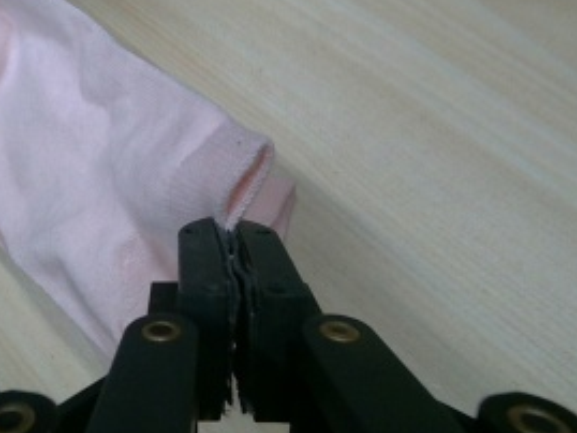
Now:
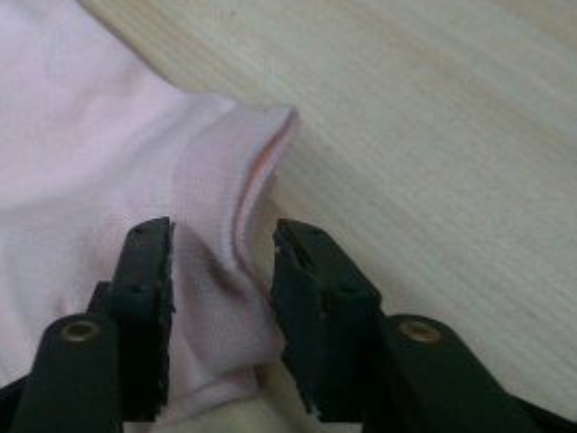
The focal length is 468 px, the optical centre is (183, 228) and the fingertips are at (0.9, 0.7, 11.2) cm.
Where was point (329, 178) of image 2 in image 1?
[337, 195]
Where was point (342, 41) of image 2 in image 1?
[344, 92]
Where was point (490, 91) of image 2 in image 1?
[453, 130]
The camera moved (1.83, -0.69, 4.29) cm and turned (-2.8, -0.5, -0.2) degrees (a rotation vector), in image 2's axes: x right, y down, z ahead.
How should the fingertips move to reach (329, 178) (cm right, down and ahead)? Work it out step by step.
In image 1: (337, 195)
Lens distortion: small
With the camera's turn undone = (337, 195) rotated by (2.8, 0.5, 0.2) degrees = (342, 172)
Disparity in x = 342 - 329 = 13 px
Pixels from centre = 342 - 183 = 159 px
Depth = (focal length * move right - pixels from centre * move ahead) / disparity = (468 * 1.83 - 159 * 4.29) / 13 = (856.44 - 682.11) / 13 = 174.33 / 13 = 13.4 cm
Right of the camera = (x - centre x) * depth / focal length = (329 - 183) * 13.4 / 468 = 4.2 cm
Down from the camera = (y - centre y) * depth / focal length = (178 - 228) * 13.4 / 468 = -1.4 cm
From the fingertips = (right, down, depth) - fingertips = (4.2, -1.4, 13.4) - (0.9, 0.7, 11.2) = (3.3, -2.1, 2.2) cm
Between the fingers? no
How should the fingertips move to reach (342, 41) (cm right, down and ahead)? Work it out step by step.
In image 1: (344, 92)
Lens distortion: small
With the camera's turn undone = (344, 92) rotated by (2.8, 0.5, 0.2) degrees = (352, 67)
Disparity in y = 67 - 41 = 26 px
Pixels from centre = 67 - 228 = -161 px
Depth = (focal length * move down - pixels from centre * move ahead) / disparity = (468 * (-0.69) - (-161) * 4.29) / 26 = (-322.92 - (-690.69)) / 26 = 367.77 / 26 = 14.1 cm
Right of the camera = (x - centre x) * depth / focal length = (342 - 183) * 14.1 / 468 = 4.8 cm
Down from the camera = (y - centre y) * depth / focal length = (41 - 228) * 14.1 / 468 = -5.6 cm
From the fingertips = (right, down, depth) - fingertips = (4.8, -5.6, 14.1) - (0.9, 0.7, 11.2) = (3.9, -6.3, 2.9) cm
Between the fingers? no
